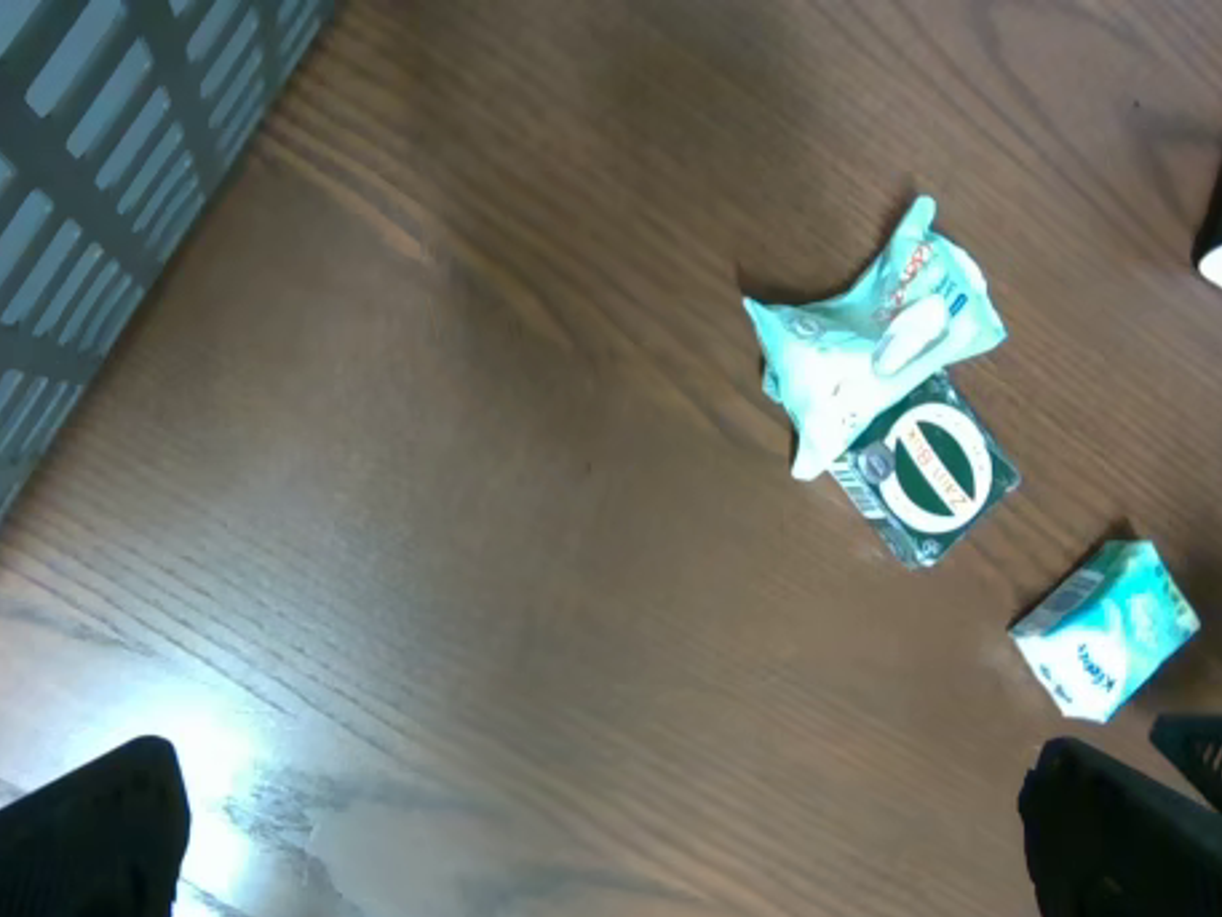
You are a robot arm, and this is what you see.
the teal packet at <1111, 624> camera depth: 39.0 centimetres
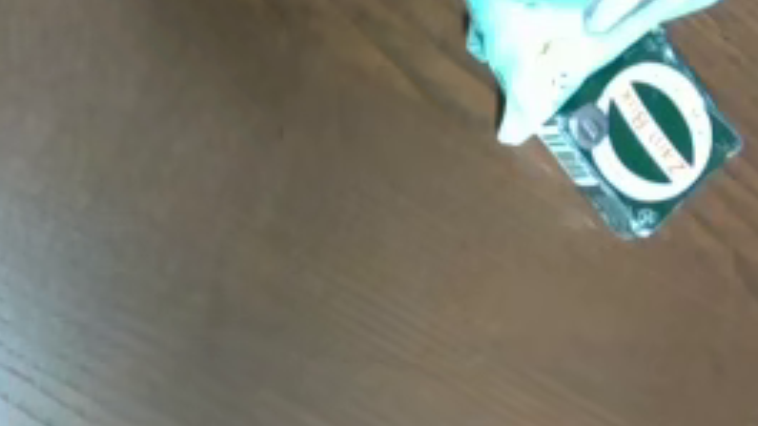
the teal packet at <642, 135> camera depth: 37.5 centimetres
